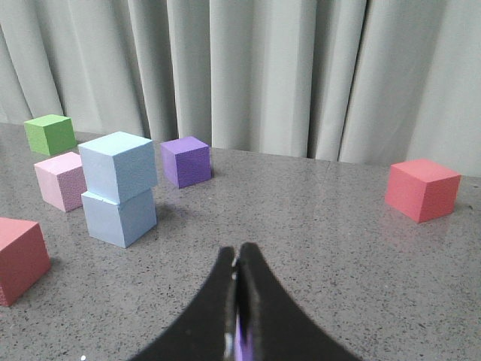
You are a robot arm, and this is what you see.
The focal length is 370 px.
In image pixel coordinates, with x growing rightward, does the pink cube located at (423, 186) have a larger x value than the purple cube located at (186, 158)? yes
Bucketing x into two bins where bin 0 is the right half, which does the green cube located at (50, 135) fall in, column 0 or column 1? column 1
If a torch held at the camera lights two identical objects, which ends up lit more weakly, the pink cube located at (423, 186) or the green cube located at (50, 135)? the green cube
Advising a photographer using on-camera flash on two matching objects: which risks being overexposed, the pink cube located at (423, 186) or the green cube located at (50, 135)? the pink cube
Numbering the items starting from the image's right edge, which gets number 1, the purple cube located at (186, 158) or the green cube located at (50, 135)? the purple cube
